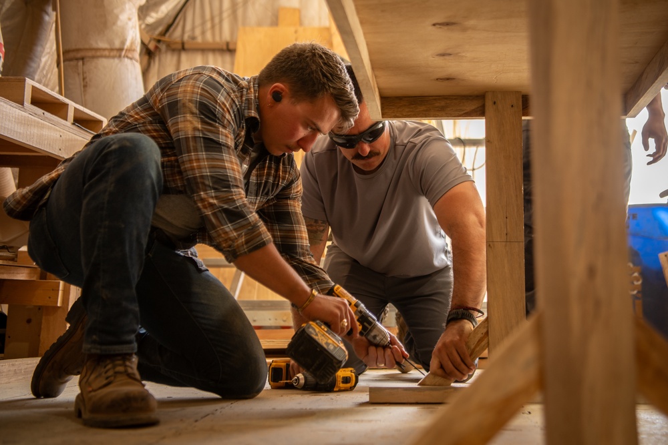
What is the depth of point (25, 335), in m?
2.64
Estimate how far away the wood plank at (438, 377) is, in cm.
185.7
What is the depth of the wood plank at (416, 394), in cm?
175.5
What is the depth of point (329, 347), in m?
1.68
